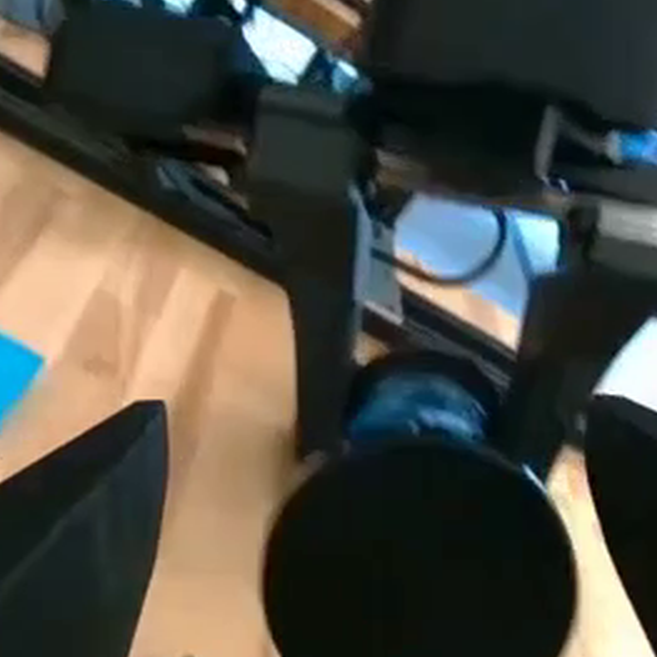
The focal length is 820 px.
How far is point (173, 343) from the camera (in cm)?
49.5
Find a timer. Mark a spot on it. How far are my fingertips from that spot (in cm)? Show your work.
Where the fingertips would meet: at (396, 441), depth ≈ 10.9 cm
Timer: at (425, 585), depth ≈ 11.6 cm
Ahead = object depth - fingertip depth = 11.6 - 10.9 = 0.7 cm
Right of the fingertips ≈ 0.5 cm
Down from the fingertips ≈ 2.2 cm
Total distance = sqrt(ahead^2 + right^2 + down^2) = sqrt(0.7^2 + 0.5^2 + 2.2^2) = 2.4 cm
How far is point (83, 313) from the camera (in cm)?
47.1
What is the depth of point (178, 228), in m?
0.602
